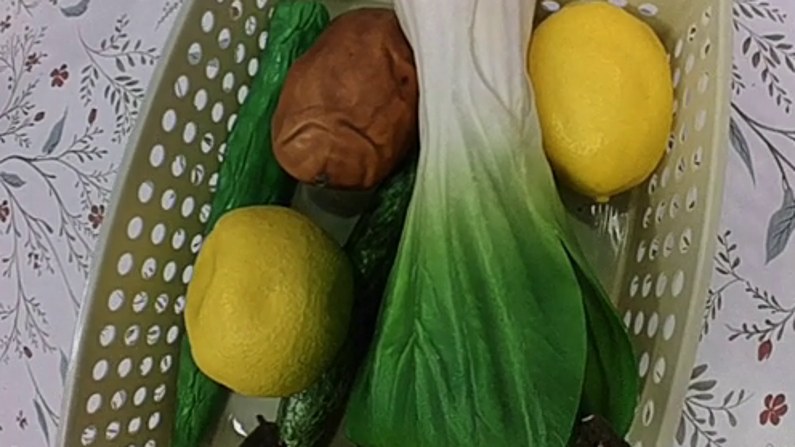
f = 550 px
Suppose the wrist-camera picture is spun 180 degrees. Of the lemon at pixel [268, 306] or the dark green cucumber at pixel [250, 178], which ends up closer to the image's top? the lemon
Is the lemon inside a full-height crop that spans from the image's right edge to the gripper? no
Should someone who says the dark green cucumber appears left of the gripper in the wrist camera view be corrected? no
Counting pixel rows from the top of the image, which of the dark green cucumber or the lemon has the lower row index? the dark green cucumber
